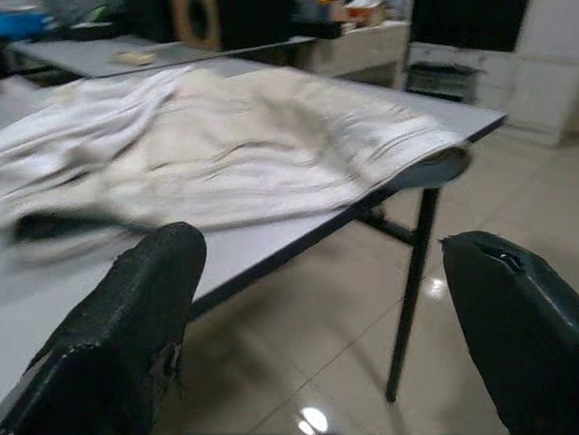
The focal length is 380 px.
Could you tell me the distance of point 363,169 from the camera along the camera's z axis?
32.9 centimetres

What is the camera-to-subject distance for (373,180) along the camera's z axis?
316 mm

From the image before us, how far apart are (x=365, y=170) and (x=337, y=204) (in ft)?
0.13

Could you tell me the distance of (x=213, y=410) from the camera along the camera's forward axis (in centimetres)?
90.7

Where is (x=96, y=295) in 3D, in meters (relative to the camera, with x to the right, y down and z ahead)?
(-0.033, 0.013, 0.065)

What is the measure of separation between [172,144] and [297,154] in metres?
0.13

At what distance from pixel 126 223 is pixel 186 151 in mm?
126

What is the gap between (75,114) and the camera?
373 mm

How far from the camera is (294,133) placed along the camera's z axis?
1.368 feet

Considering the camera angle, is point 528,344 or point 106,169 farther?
point 106,169

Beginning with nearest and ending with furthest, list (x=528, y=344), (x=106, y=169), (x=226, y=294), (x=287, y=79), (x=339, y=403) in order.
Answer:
(x=528, y=344) < (x=226, y=294) < (x=106, y=169) < (x=287, y=79) < (x=339, y=403)

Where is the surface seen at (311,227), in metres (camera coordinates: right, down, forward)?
(0.017, 0.008, 0.295)

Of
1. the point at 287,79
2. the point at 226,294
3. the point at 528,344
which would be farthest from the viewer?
the point at 287,79

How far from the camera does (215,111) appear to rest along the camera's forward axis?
1.496 feet

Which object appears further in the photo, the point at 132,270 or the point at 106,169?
the point at 106,169

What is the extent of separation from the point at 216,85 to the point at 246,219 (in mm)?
295

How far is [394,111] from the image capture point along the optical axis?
1.325 ft

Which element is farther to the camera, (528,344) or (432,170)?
(432,170)

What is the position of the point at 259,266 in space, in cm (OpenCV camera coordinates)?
(-2.1, 3.4, 26.5)

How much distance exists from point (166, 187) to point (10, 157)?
0.13m

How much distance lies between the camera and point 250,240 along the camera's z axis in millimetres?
283

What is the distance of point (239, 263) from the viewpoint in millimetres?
262

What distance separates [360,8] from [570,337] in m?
1.49
